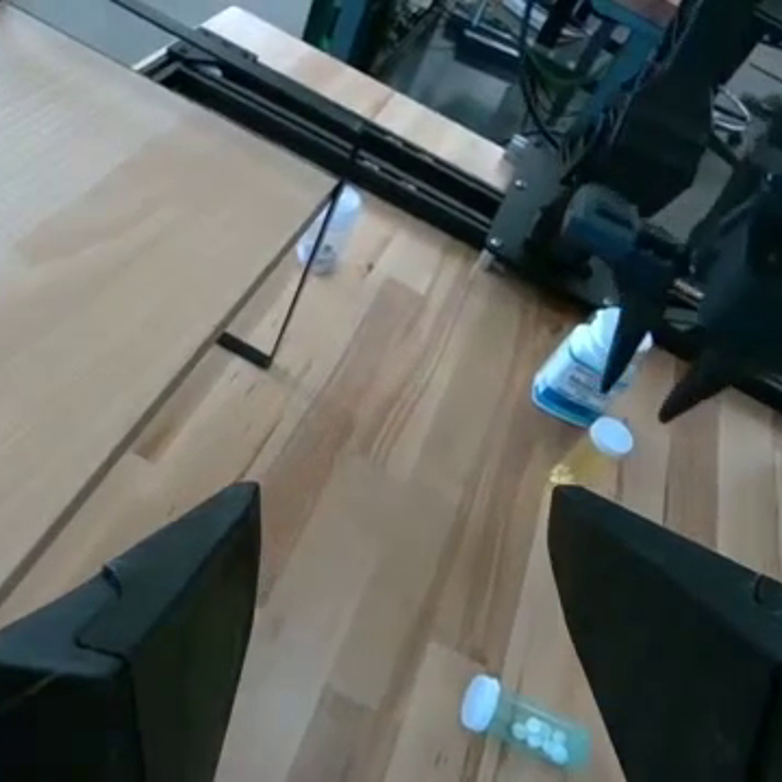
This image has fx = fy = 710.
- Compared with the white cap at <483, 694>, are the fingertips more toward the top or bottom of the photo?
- Top
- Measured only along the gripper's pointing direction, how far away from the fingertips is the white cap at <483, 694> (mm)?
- 190 mm
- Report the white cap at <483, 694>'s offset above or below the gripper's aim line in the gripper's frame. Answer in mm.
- Down 211 mm
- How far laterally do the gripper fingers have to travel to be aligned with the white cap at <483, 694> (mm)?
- Right 55 mm
